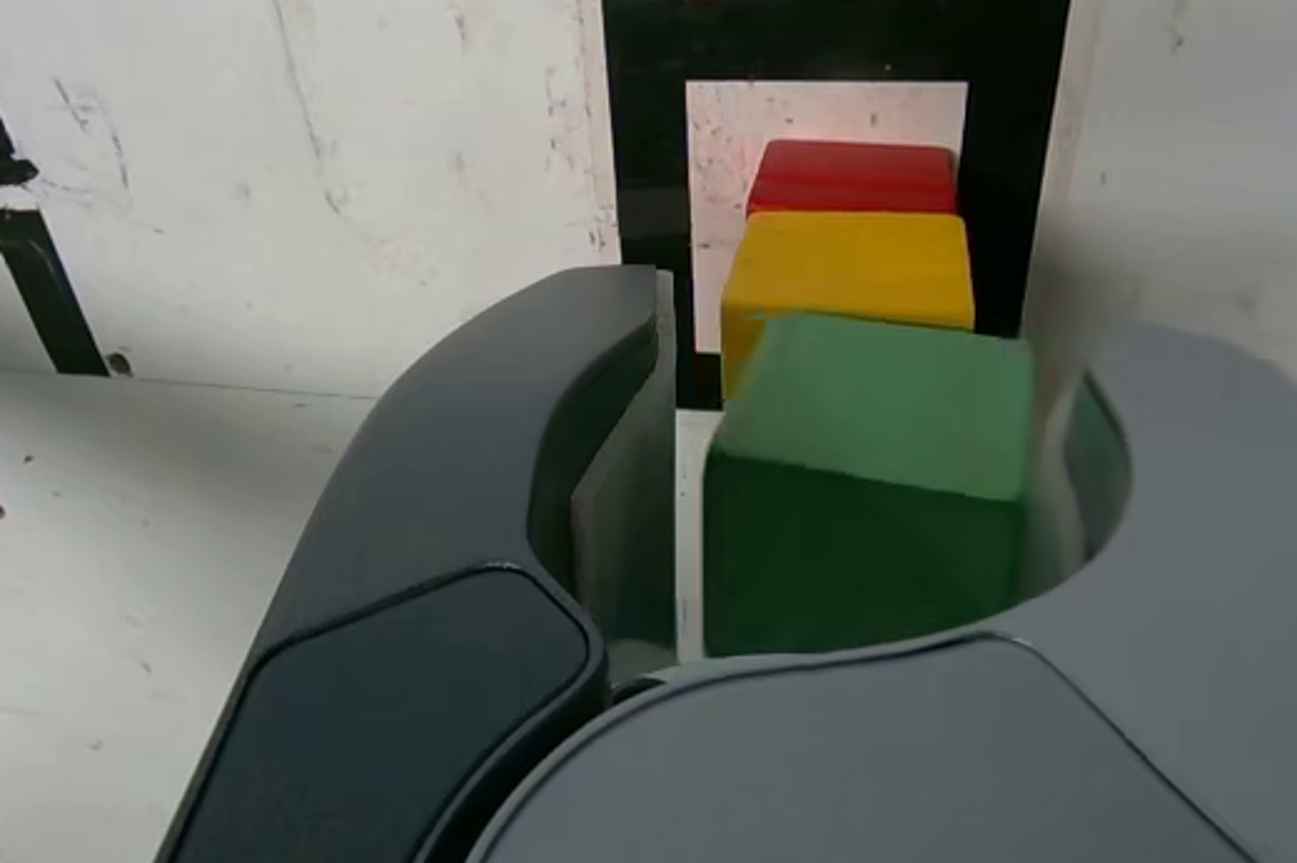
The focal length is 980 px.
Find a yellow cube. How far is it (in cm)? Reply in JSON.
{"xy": [891, 268], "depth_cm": 16.5}
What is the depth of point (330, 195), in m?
0.251
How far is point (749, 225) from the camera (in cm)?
18.3
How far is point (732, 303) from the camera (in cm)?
16.1
